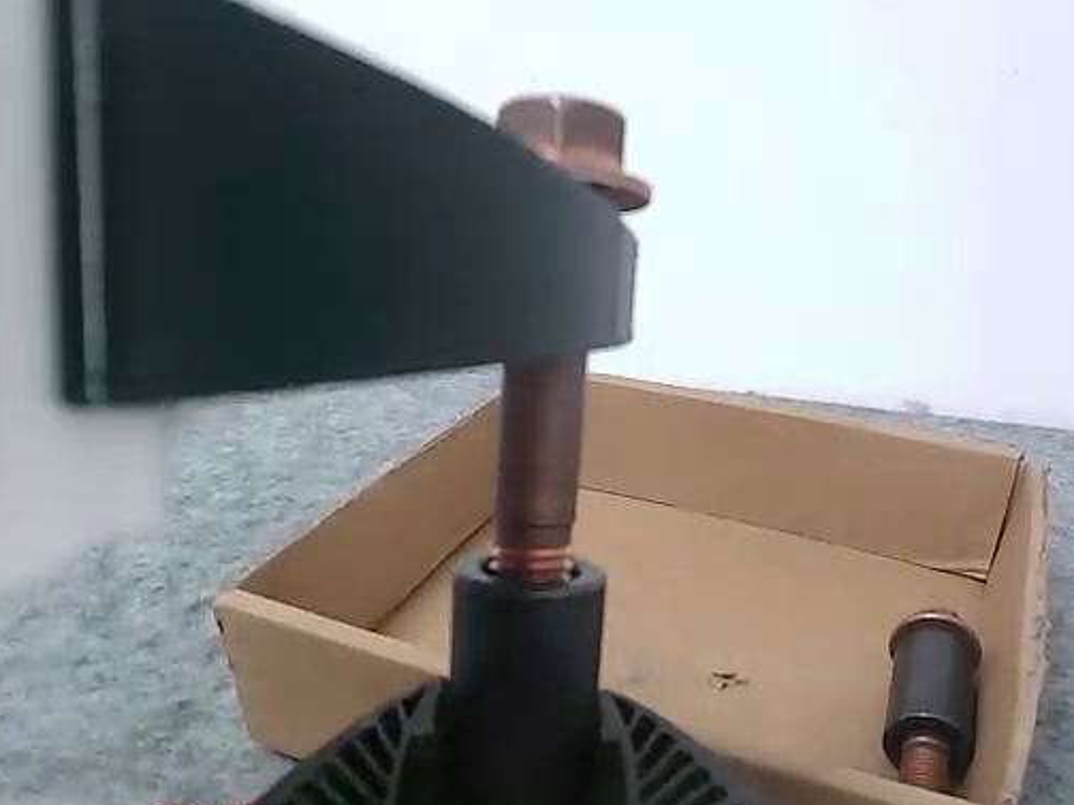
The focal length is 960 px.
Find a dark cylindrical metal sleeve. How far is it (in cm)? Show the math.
Position in the image: (934, 648)
Opposite edges: (892, 692), (977, 698)
Span in pixels = sqrt((977 - 892)**2 + (698 - 692)**2) = 85 px
True span ~ 1.8 cm
Depth = focal length * true span / span in pixels = 960 * 1.8 / 85 = 20.3 cm
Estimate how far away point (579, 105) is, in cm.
10.2
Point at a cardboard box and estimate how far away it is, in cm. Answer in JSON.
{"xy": [763, 532], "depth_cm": 29.9}
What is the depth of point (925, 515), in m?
0.28
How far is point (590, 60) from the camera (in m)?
0.39
